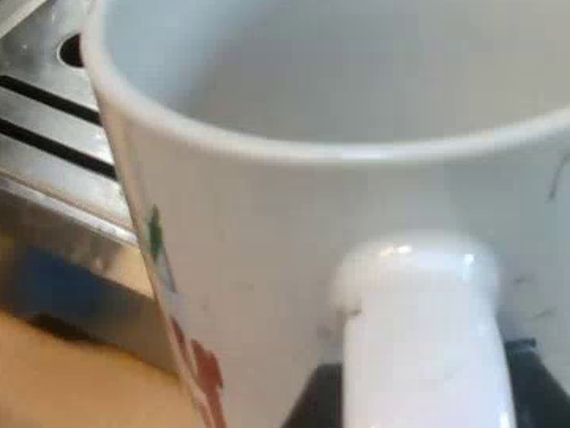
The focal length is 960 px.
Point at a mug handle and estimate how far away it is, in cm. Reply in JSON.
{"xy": [430, 419], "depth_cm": 8.9}
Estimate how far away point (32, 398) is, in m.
0.29
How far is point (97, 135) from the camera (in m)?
0.29
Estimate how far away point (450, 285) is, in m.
0.10
